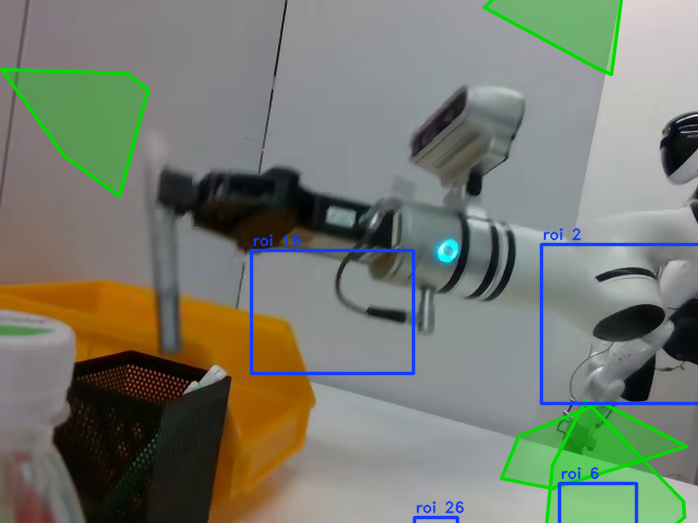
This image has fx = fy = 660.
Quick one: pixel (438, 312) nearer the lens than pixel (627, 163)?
Yes.

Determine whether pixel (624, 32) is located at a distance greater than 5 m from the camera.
No.

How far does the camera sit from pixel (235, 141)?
0.814 m.

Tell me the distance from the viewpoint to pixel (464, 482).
0.585 m.

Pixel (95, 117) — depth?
0.575 m.

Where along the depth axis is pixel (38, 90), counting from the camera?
0.512 m.

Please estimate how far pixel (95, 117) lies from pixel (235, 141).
0.254 m.

